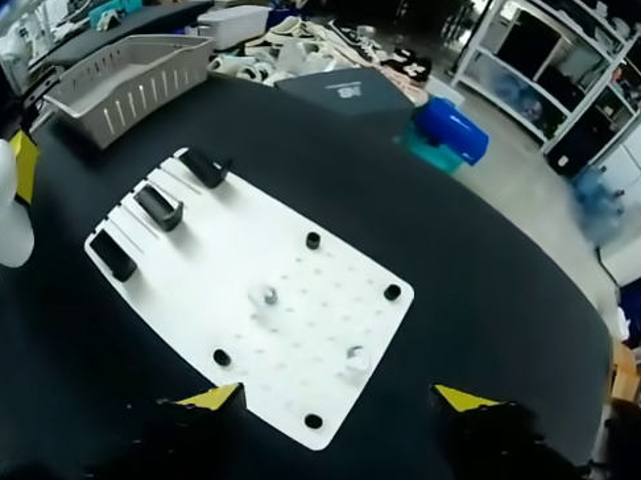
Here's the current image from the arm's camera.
Query: From the board near (194, 264), how far is the point at (118, 178)? Tell me briefly.
Result: About 17.9 cm apart.
Query: Could you tell me how far apart the point at (441, 253) and the point at (484, 222) really are? Tell me briefly.
Result: ~9.6 cm
Query: Compare the board near (194, 264) with the point at (214, 104): which one is closer to the camera? Tell me briefly.
Result: That would be the board near (194, 264).
